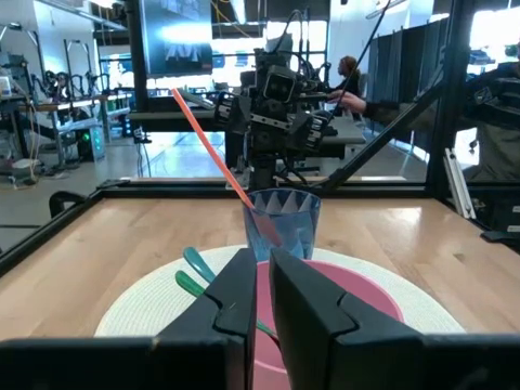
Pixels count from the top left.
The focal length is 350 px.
Sideways adjustment for the pink bowl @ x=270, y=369?

1.6 centimetres right

Sideways adjustment for the blue cup?

5.7 centimetres right

Sideways adjustment for the spoon @ x=185, y=282?

4.3 centimetres left

Going 14 centimetres along the direction the fingers point: short of the blue cup still?

Yep

Tell me whether the jaws would still fall short of the pink bowl once pushed 10 centimetres along their axis.

Nope

how much further forward from the gripper tips to the spoon @ x=185, y=282

Around 14.2 centimetres

What up/down adjustment of the end effector, in its own frame, centers it on the spoon @ x=185, y=282?

10.2 centimetres down

